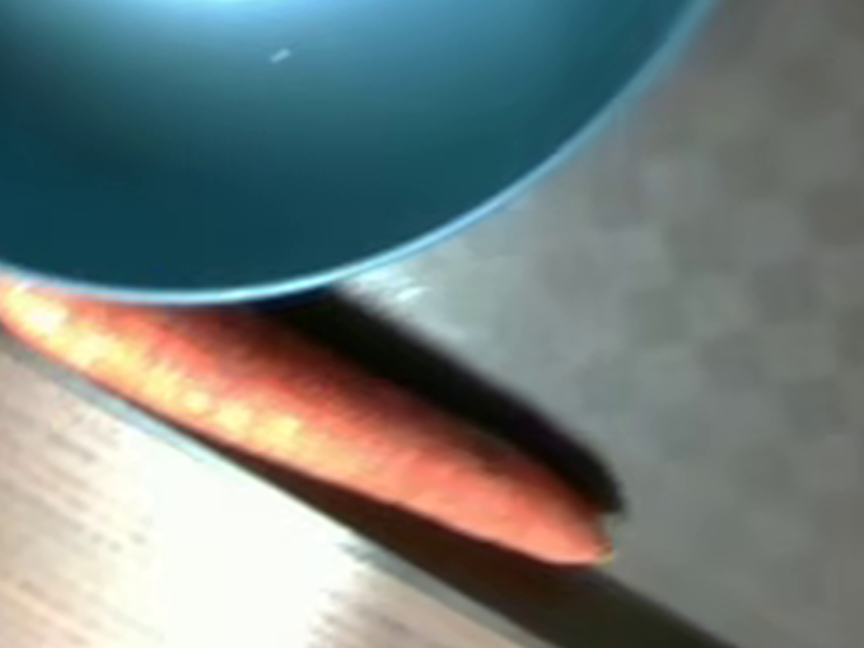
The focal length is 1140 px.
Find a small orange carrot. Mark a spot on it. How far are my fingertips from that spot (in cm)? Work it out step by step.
Where the fingertips would meet: pixel (375, 580), depth ≈ 9.5 cm
Small orange carrot: pixel (236, 380), depth ≈ 21.7 cm
Ahead = object depth − fingertip depth = 21.7 − 9.5 = 12.2 cm
Right of the fingertips ≈ -2.7 cm
Down from the fingertips ≈ 0.7 cm
Straight-line distance = √(ahead² + right² + down²) = √(12.2² + (-2.7)² + 0.7²) = 12.5 cm
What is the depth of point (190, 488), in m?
0.259
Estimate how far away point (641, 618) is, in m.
0.241
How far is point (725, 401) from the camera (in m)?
0.223
